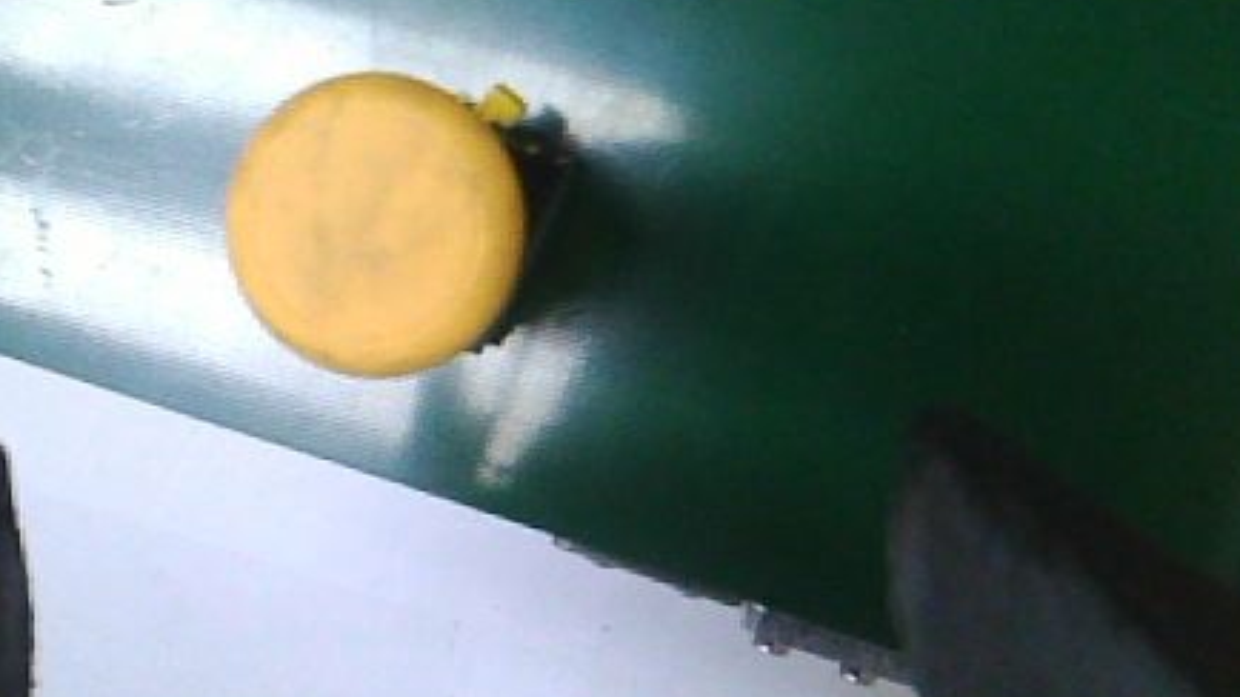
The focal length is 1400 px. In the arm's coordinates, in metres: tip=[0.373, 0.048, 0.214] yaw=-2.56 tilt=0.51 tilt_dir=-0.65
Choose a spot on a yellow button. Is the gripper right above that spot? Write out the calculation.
Yellow button: pixel (375, 207)
Where the gripper would land: (602, 422)
Gap right in the image: about -0.016 m
Gap up in the image: about 0.031 m
Image right, in the arm's axes = (cos(yaw), sin(yaw)) = (cos(-2.56), sin(-2.56)) = (-0.836, -0.549)
Image up, in the arm's axes = (-sin(yaw), cos(yaw)) = (0.549, -0.836)
Move = gap right * image right + gap up * image up = -0.016 * (-0.836, -0.549) + 0.031 * (0.549, -0.836) = (0.030, -0.017) m
New position = tip + move = (0.373, 0.048) + (0.030, -0.017) = (0.403, 0.031) m
Length of the move = sqrt(0.030^2 + (-0.017)^2) = 0.034 m
Lined up (within 0.02 m)? 0.034 >= 0.02, so no
